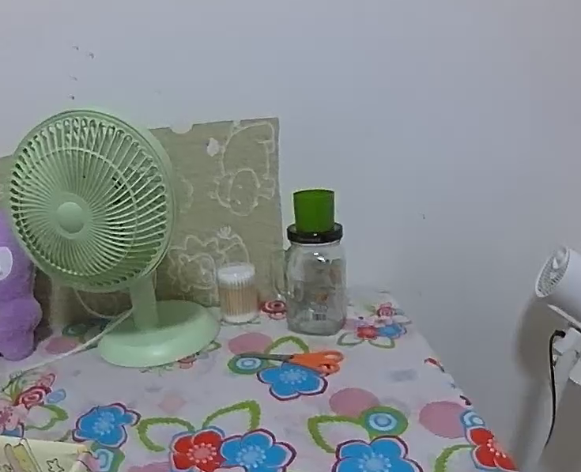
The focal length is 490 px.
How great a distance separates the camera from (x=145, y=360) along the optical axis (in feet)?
1.93

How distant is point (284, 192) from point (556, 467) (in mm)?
955

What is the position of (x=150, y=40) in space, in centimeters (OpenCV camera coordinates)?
(-20.2, -29.4, 65.5)

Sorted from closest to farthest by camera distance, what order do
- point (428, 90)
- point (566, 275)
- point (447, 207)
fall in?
point (566, 275) < point (428, 90) < point (447, 207)

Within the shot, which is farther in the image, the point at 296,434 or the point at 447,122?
the point at 447,122

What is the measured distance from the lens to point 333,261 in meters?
0.62

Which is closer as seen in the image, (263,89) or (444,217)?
(263,89)

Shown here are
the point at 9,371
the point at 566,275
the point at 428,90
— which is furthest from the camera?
the point at 428,90

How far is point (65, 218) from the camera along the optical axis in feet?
1.60

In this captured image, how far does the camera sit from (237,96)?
694 millimetres

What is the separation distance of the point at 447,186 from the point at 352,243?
0.18 m

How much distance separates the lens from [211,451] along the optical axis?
421mm

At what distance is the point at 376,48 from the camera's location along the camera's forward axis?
0.69m

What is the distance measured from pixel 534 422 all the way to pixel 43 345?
0.99 m

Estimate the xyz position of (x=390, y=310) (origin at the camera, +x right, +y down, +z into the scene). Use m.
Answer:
(0.148, 0.108, 0.704)

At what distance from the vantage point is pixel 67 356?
623 millimetres

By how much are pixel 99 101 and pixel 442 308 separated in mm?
657

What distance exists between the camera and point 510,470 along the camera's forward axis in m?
0.37

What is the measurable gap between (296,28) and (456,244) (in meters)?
0.43

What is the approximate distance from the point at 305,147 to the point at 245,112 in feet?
0.34

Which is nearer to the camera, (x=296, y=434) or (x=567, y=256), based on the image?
(x=296, y=434)

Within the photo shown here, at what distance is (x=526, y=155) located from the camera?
2.494 feet

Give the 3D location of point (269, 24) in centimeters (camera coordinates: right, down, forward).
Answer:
(-3.4, -31.3, 66.8)
